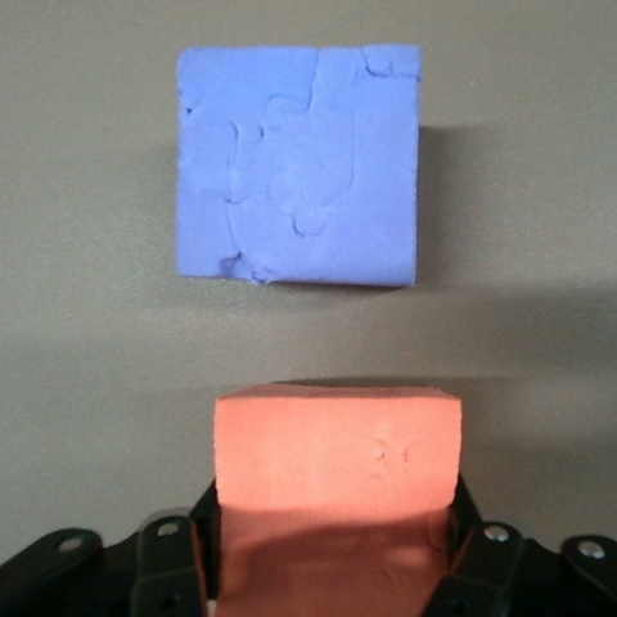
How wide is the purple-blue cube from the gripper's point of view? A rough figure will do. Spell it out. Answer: six centimetres
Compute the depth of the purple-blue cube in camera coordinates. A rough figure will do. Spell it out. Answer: twelve centimetres
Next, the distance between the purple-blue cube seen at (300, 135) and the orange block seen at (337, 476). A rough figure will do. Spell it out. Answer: nine centimetres
